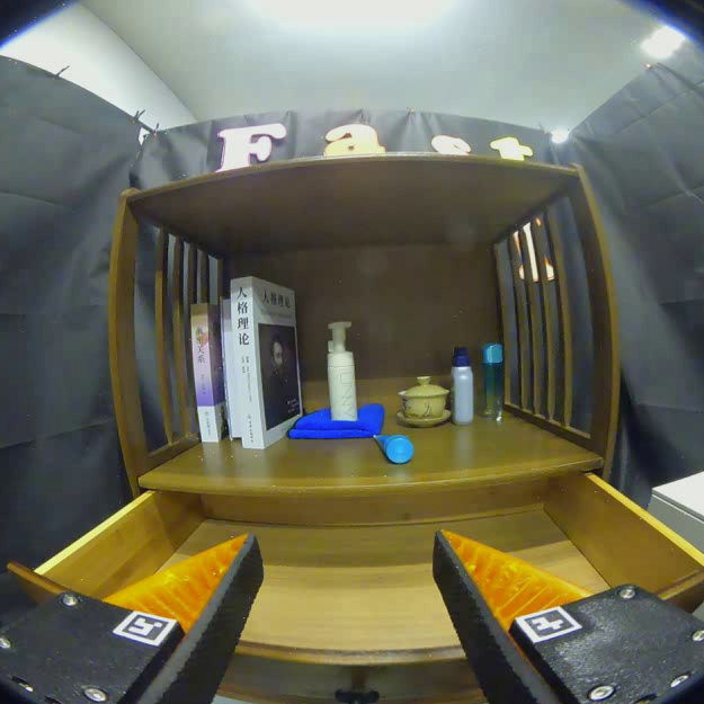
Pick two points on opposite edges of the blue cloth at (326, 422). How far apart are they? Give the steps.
True size ≈ 13.8 cm
Endpoints: (295, 424), (384, 420)
Size in the image = √((384 - 295)² + (424 - 420)²) = 89 px
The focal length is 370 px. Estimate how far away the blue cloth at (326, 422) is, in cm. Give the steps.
Depth = focal length · true size / size in the image = 370 · 13.8 / 89 = 57.4 cm
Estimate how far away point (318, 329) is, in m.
0.69
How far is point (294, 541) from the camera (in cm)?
42.2
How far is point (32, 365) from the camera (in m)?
0.70
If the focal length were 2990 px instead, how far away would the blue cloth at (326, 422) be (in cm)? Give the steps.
Depth = focal length · true size / size in the image = 2990 · 13.8 / 89 = 463.6 cm
